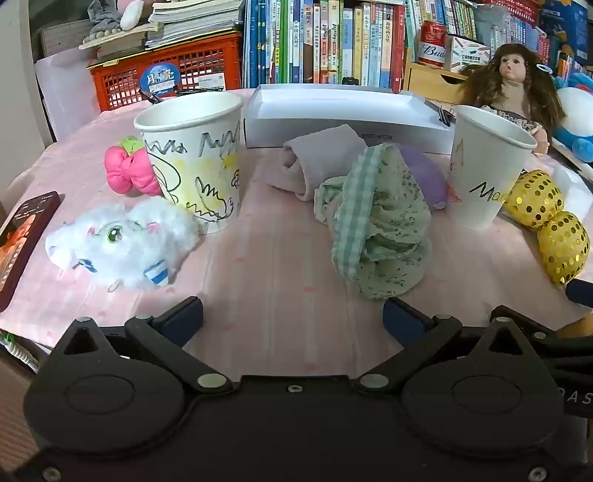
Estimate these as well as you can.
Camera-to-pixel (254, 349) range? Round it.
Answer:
5 inches
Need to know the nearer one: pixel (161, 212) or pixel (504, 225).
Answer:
Pixel (161, 212)
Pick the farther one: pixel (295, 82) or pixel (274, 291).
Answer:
Pixel (295, 82)
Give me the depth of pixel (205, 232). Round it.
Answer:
8 inches
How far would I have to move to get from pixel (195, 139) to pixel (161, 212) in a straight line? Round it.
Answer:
2 inches
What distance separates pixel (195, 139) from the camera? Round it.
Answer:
6 inches
